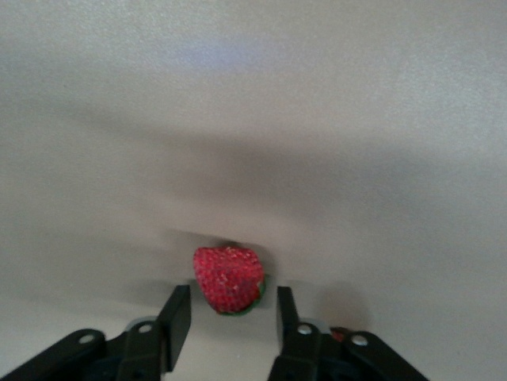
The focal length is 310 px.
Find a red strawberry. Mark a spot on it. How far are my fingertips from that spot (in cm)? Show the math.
Where the fingertips would meet: pixel (235, 303), depth ≈ 16.4 cm
Red strawberry: pixel (230, 274), depth ≈ 13.9 cm
Forward = object depth − fingertip depth = 13.9 − 16.4 = -2.5 cm
Right of the fingertips ≈ -0.1 cm
Down from the fingertips ≈ -2.2 cm
Straight-line distance = √(forward² + right² + down²) = √((-2.5)² + (-0.1)² + (-2.2)²) = 3.3 cm
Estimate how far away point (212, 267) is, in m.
0.140
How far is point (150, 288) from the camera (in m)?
0.164
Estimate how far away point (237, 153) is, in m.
0.144
